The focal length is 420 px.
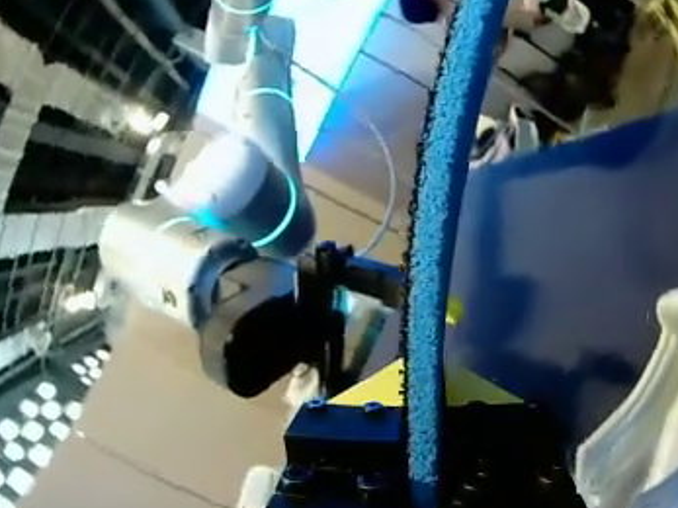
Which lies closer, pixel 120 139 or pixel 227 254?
pixel 227 254

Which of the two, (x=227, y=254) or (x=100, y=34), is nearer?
(x=227, y=254)

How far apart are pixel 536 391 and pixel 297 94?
1765 millimetres

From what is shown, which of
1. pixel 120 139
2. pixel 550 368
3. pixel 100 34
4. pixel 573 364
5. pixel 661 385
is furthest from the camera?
pixel 120 139

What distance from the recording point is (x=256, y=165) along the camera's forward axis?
43.3 centimetres

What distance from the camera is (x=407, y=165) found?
221.0 cm

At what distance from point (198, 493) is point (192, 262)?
2.37 m

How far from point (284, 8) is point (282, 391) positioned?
239.2 centimetres

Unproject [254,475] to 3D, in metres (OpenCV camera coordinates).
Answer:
(-0.556, 1.314, 2.185)

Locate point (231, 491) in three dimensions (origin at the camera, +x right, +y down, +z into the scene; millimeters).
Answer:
(-720, 1441, 2173)

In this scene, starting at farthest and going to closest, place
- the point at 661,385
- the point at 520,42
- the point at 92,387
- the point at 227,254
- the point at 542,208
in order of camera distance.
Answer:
the point at 92,387 > the point at 520,42 > the point at 542,208 > the point at 227,254 > the point at 661,385

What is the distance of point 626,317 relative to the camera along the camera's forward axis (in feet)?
1.06

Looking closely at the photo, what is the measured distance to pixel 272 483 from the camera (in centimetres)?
218.1

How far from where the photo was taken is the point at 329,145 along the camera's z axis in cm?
220.7

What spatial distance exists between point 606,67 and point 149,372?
11.086 ft

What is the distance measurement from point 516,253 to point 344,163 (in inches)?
68.52

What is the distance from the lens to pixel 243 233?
43.2cm

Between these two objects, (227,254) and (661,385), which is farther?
(227,254)

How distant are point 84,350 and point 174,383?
4963mm

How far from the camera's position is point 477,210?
31.60 inches

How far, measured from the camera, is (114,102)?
5092mm

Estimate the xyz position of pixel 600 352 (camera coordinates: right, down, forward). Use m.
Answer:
(0.250, 0.106, 0.340)

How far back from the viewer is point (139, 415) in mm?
2293
